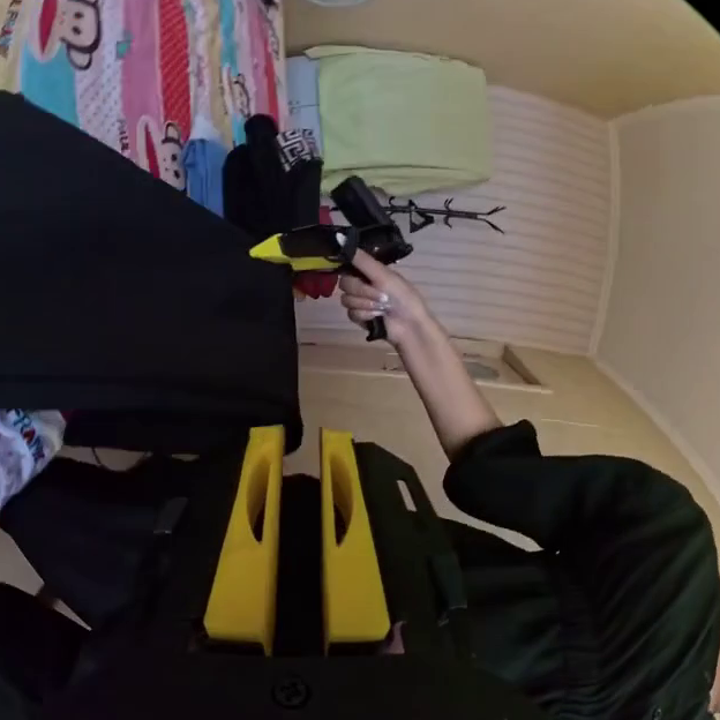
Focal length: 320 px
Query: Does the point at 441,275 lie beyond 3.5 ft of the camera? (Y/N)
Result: Y
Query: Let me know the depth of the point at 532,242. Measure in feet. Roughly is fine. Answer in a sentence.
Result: It's about 7 ft away.
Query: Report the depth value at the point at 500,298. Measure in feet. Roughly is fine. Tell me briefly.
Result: Somewhere near 8 ft.
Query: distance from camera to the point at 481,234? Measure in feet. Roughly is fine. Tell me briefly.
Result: About 7 ft.
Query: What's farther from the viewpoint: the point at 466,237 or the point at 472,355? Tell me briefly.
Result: Looks like the point at 472,355.
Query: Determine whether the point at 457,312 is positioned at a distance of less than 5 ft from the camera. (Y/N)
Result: N
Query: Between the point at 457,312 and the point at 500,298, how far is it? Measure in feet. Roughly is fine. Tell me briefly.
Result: About 1 ft.
